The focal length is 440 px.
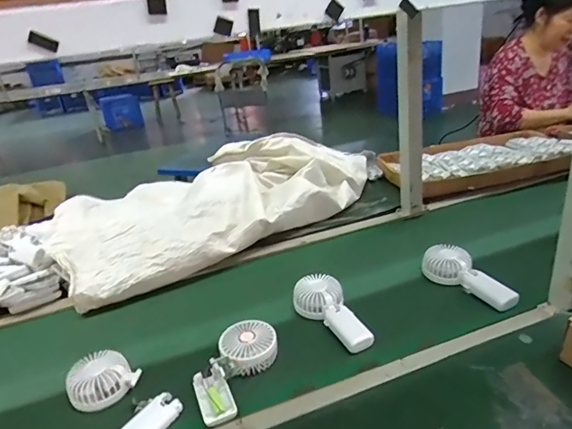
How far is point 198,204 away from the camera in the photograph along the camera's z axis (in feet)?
3.335

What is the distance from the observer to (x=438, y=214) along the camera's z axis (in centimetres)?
109.5

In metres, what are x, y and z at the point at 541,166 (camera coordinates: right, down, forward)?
(0.710, -0.133, 1.218)

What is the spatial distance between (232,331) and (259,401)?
4.55 inches

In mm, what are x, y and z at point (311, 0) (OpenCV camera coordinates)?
(24, -201, 410)

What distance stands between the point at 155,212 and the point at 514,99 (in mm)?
1325

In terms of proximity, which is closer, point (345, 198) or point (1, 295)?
point (1, 295)

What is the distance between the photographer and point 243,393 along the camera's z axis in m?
0.626

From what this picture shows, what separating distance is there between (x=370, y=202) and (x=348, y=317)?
50.0 cm

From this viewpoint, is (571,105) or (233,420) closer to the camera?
(233,420)

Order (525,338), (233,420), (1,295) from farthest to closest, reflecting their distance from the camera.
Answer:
(1,295) > (525,338) > (233,420)

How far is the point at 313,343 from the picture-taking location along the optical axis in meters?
0.704

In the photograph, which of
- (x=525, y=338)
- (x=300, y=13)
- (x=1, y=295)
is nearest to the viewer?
(x=300, y=13)

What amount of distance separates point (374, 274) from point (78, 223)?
0.660 meters

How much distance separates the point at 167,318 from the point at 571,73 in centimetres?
177.2

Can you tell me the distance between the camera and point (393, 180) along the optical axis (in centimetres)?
125.8

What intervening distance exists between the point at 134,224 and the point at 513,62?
1376 mm

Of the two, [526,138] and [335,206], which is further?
[526,138]

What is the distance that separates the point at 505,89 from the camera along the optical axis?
60.33 inches

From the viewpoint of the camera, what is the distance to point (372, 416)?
1.778ft

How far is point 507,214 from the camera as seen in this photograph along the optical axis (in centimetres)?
120.8

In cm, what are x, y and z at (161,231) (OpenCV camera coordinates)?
(-27.3, 3.8, 96.1)

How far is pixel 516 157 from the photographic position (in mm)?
1182
